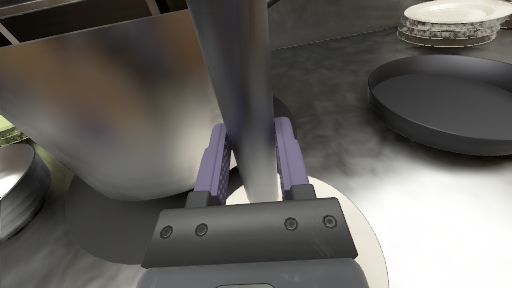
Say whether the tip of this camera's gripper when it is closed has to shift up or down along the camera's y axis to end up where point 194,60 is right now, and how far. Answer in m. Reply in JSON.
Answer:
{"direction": "up", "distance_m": 0.079}

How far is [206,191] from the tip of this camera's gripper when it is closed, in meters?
0.059

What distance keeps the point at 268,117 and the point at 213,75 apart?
3.7 cm

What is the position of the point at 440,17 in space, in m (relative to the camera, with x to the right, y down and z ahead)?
(0.600, -0.411, 0.596)

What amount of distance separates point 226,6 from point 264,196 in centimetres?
13.2

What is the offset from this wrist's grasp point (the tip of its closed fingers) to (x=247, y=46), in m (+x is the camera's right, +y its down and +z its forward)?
(-0.001, -0.028, -0.057)

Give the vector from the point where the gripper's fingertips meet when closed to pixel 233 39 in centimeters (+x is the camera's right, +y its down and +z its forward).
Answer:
(-0.6, -2.9, -6.0)

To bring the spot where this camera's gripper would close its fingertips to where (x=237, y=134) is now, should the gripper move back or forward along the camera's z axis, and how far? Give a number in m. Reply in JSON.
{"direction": "back", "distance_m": 0.023}

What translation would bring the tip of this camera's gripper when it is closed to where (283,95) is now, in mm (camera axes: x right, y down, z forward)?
(85, -134, 417)

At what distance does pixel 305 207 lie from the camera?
0.217 ft

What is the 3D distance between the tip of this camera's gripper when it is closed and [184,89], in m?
0.119

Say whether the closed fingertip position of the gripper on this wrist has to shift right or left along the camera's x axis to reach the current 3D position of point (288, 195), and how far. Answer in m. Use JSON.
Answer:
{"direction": "right", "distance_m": 0.018}

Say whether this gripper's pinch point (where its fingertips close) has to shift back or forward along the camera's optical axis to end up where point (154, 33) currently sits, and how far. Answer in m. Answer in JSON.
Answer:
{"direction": "forward", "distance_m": 0.038}

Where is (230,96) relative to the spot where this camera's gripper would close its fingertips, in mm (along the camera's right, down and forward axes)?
(-9, -12, -42)

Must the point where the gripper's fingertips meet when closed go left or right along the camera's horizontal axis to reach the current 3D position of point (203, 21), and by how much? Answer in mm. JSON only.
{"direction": "left", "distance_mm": 17}

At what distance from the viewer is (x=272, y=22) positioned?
72.5cm

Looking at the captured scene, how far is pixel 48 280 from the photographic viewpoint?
0.286 m

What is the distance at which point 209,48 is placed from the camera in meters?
0.075

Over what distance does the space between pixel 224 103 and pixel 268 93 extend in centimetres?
2.3

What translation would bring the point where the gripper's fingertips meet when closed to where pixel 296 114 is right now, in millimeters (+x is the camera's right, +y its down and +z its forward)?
(108, -66, 346)
